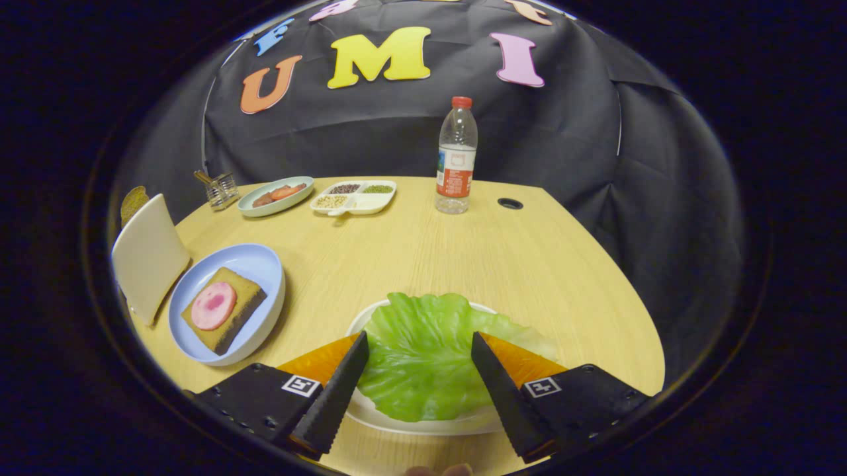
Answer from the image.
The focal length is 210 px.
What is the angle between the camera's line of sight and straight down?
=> 55 degrees
